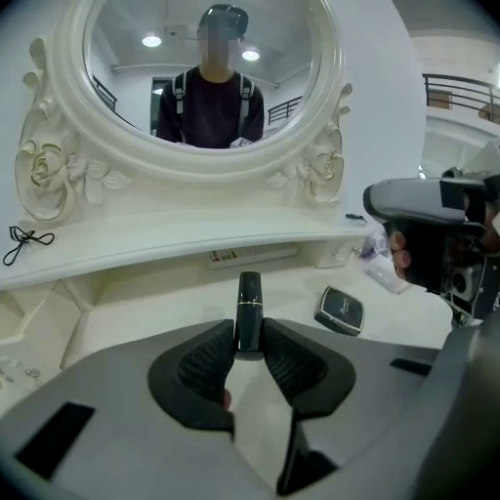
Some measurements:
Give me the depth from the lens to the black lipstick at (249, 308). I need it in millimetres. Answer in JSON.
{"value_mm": 108}
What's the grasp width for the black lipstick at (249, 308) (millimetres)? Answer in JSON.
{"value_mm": 19}
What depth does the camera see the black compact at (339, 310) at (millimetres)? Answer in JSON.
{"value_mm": 173}
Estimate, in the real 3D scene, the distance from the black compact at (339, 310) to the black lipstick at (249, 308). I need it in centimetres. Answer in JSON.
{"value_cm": 14.4}
